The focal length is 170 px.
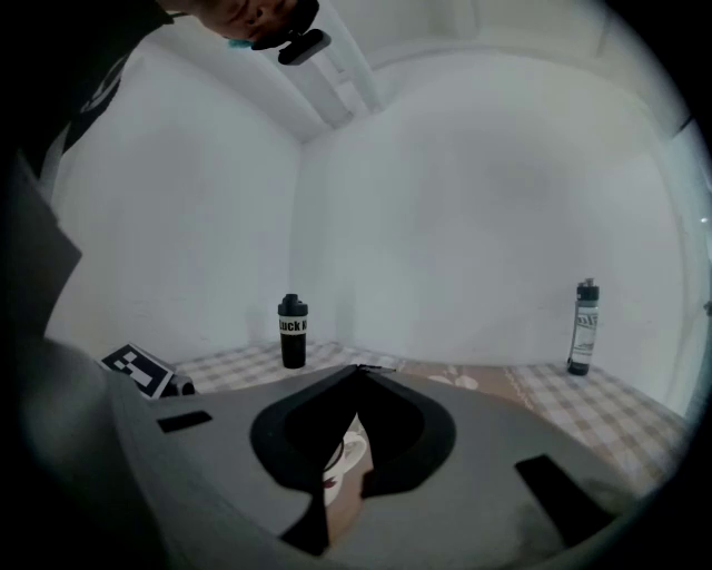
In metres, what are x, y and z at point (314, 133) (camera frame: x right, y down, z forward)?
(-0.235, -0.798, 0.716)

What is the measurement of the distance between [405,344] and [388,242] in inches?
13.87

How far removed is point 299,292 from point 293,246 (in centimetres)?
22.0

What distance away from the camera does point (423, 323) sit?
508mm

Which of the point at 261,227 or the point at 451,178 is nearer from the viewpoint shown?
the point at 451,178

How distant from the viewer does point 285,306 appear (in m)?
0.427

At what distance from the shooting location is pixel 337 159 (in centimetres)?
66.5

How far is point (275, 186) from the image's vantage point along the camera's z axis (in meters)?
0.653

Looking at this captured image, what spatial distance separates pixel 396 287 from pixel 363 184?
422 mm

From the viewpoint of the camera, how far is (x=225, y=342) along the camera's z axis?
48.3 centimetres

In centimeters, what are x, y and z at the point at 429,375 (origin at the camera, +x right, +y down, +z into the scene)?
(19.5, 25.7, 39.8)

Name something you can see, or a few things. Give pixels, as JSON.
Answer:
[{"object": "cup", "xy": [340, 461]}]

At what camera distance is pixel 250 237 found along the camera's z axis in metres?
0.576

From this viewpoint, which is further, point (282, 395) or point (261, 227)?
point (261, 227)

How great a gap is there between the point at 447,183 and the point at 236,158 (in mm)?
787

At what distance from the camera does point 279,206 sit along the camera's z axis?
0.684 m

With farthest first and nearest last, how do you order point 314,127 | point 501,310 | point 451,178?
1. point 314,127
2. point 451,178
3. point 501,310

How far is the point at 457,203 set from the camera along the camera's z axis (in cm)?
46.6
